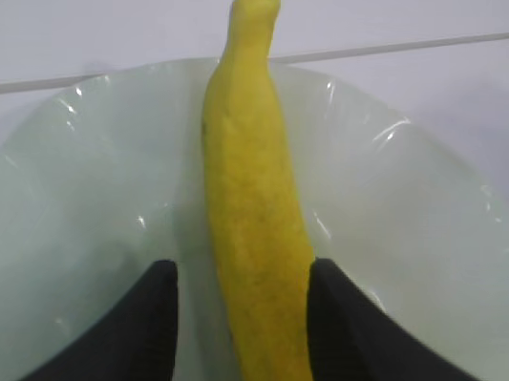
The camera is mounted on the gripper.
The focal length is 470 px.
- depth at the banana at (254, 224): 18 centimetres.
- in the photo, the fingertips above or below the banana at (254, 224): Below.
